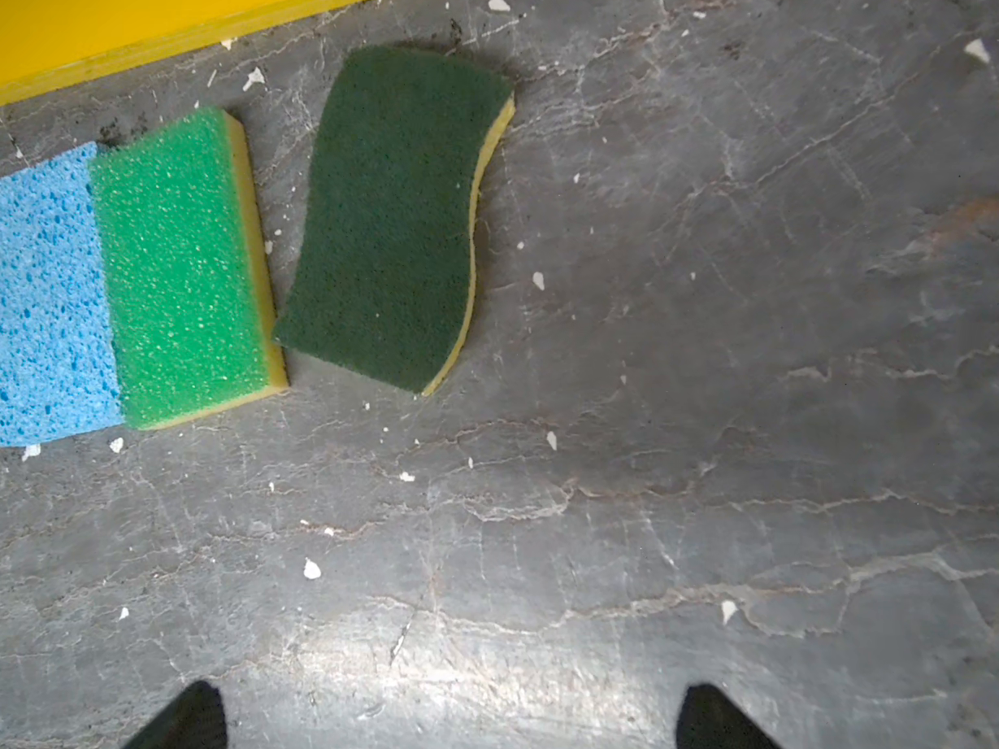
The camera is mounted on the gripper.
How broad is the wavy dark green sponge at pixel (419, 111) (centimeters)?
6.4 centimetres
Do you know how wide the bright green sponge at pixel (197, 355) is (centimeters)?
7.0 centimetres
distance the wavy dark green sponge at pixel (419, 111) and the light blue sponge at pixel (45, 298)
I need it in centimeters.
19.2 centimetres
